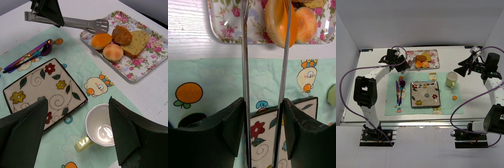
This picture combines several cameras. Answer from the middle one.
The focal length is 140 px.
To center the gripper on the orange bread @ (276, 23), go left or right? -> Going by the photo, right.
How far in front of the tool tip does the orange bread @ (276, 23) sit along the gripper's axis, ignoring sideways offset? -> About 11.8 cm along the axis.
